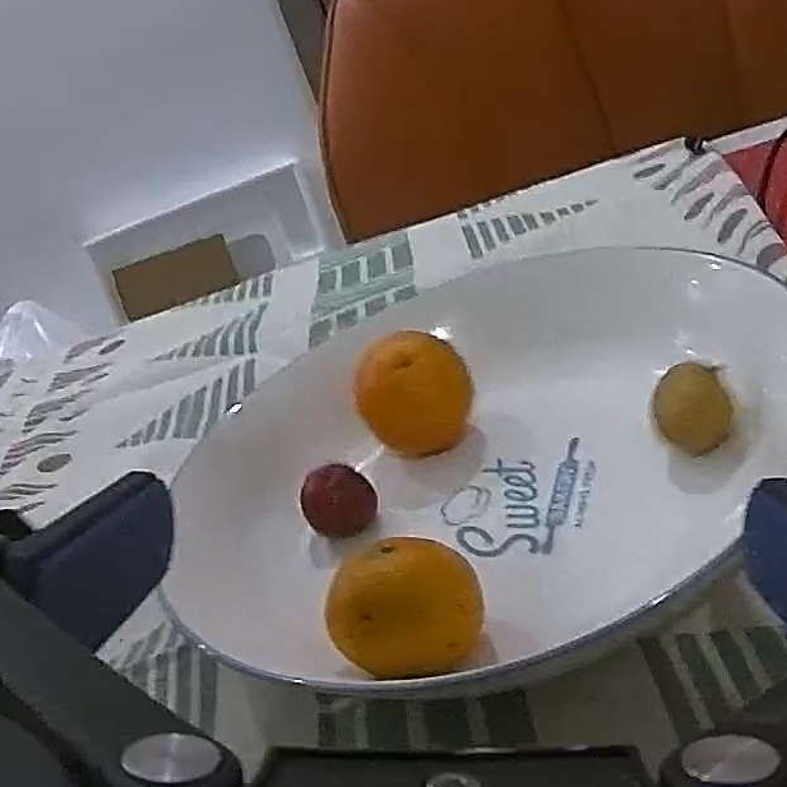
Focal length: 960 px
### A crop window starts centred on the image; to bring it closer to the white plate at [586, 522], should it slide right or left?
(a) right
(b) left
a

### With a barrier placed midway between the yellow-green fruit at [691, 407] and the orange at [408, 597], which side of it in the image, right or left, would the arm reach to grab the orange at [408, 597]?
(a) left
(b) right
a

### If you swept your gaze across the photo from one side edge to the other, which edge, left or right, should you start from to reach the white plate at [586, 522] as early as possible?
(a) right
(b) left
a

